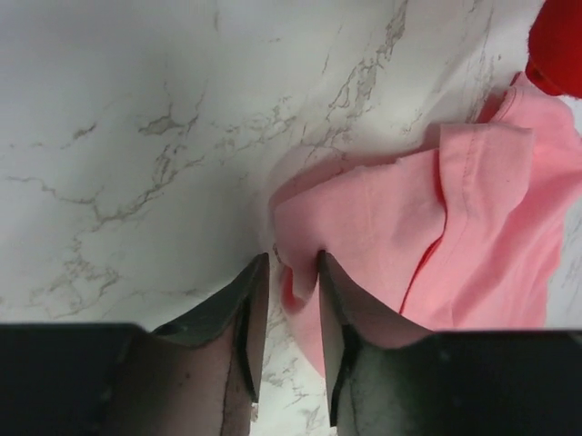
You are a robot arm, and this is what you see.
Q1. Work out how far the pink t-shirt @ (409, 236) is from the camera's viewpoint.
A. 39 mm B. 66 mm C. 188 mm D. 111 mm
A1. C. 188 mm

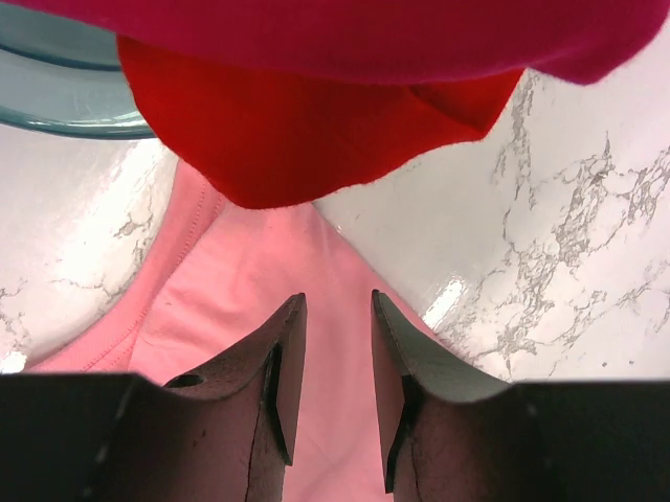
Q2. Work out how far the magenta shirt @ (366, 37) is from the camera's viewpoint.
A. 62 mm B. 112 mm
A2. A. 62 mm

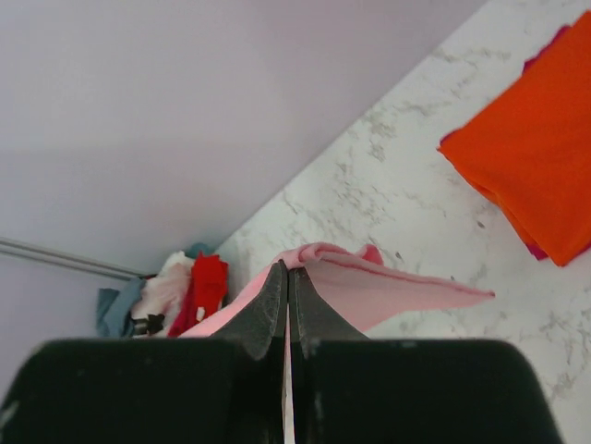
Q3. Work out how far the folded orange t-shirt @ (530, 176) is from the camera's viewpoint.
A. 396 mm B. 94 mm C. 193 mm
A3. A. 396 mm

